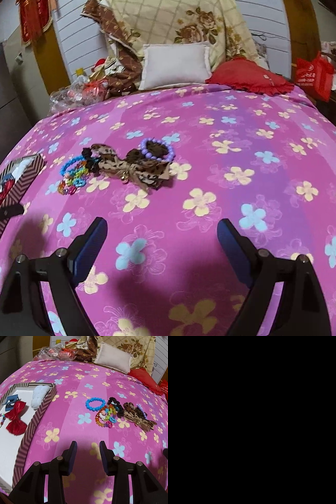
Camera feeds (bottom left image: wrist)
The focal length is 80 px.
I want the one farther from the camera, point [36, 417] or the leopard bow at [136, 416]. The more distant is the leopard bow at [136, 416].
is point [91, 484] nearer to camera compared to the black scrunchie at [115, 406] yes
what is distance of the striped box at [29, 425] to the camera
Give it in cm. Around 13.6 cm.
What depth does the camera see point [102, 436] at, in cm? 18.6 cm, roughly.
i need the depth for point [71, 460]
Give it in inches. Roughly 3.1 in from the viewpoint.
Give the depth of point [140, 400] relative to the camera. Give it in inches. It's 12.7 in away.
